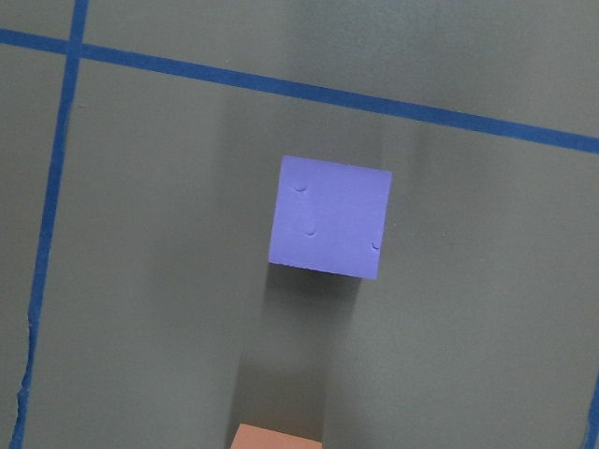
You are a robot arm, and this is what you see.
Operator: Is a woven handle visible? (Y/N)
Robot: N.
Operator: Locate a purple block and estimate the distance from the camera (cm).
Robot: (329, 217), 23.8 cm
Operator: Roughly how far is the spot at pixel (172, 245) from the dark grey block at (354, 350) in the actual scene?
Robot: Not in view.
